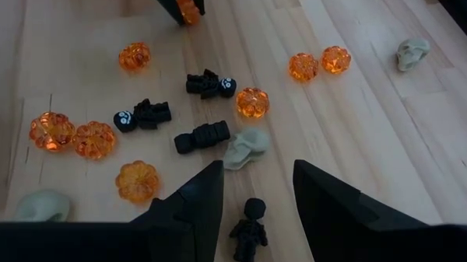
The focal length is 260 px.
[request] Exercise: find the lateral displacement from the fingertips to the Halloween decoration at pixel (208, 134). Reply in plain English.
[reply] The lateral offset of the Halloween decoration at pixel (208, 134) from the gripper fingertips is 1.0 inches left.
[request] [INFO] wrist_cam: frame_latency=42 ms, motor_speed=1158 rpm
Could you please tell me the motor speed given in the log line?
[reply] The motor speed given in the log line is 1158 rpm.
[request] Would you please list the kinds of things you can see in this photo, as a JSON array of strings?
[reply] ["translucent orange pumpkin-shaped pieces", "small black figures", "pale grey pieces", "light wooden surface", "black gripper fingers"]
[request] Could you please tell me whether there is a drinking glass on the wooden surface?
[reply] No, there is no drinking glass in view on the wooden surface.
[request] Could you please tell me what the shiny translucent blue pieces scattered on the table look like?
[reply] The shiny translucent pieces are actually orange rather than blue, and they look like small ribbed pumpkins.
